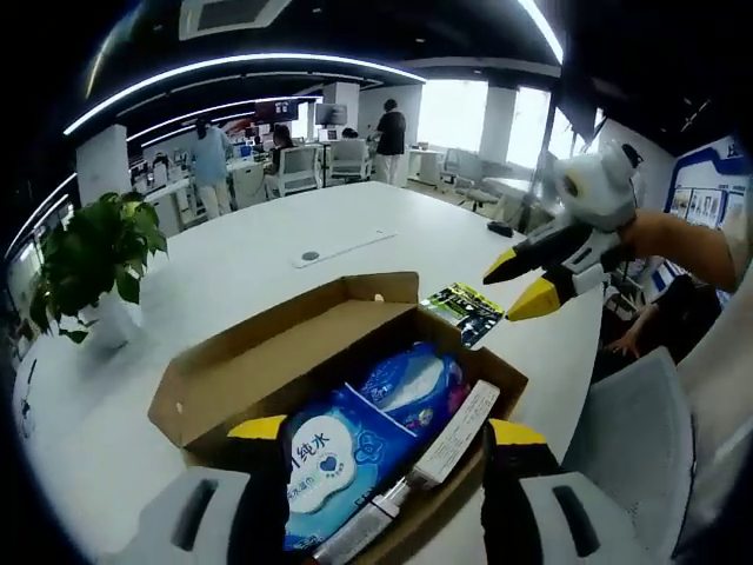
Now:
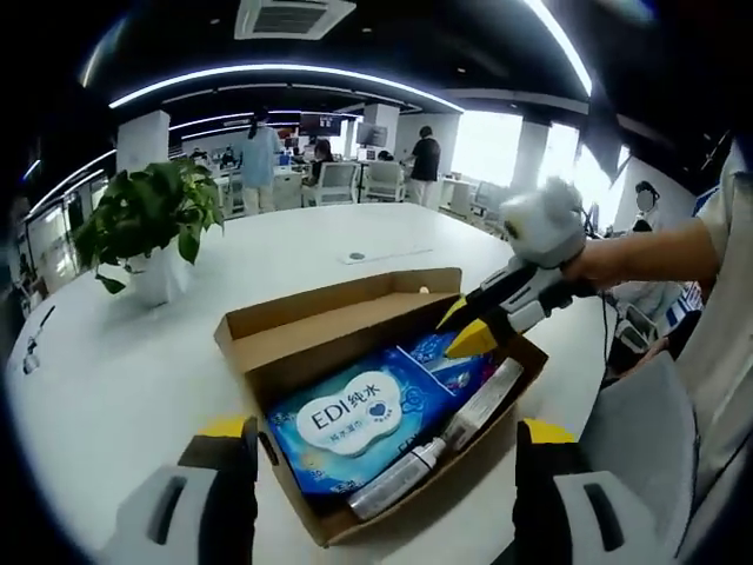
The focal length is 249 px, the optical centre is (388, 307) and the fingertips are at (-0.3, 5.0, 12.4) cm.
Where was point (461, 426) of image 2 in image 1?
[422, 478]
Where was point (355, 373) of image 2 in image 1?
[302, 421]
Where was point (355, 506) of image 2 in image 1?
[319, 558]
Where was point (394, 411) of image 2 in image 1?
[346, 465]
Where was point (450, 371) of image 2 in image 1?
[408, 408]
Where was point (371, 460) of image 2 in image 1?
[328, 516]
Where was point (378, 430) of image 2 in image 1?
[331, 486]
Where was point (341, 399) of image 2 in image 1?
[290, 453]
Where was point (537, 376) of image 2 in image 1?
[516, 401]
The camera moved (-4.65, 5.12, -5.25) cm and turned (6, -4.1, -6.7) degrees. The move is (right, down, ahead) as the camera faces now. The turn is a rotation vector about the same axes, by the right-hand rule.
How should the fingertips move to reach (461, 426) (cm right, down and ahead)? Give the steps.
In image 1: (422, 478)
Lens distortion: too large to triangulate
Depth by eye ≈ 20.6 cm
Right of the camera ≈ 6.9 cm
Down from the camera ≈ 11.1 cm
From the fingertips = (right, down, depth) - fingertips = (6.9, 11.1, 20.6) - (-0.3, 5.0, 12.4) = (7.2, 6.1, 8.2) cm
Between the fingers? no
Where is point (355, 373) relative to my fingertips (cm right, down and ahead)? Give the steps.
In image 1: (302, 421)
Lens distortion: too large to triangulate
Depth by eye ≈ 26.0 cm
Right of the camera ≈ -3.5 cm
Down from the camera ≈ 7.2 cm
From the fingertips = (right, down, depth) - fingertips = (-3.5, 7.2, 26.0) - (-0.3, 5.0, 12.4) = (-3.2, 2.2, 13.6) cm
Between the fingers? no
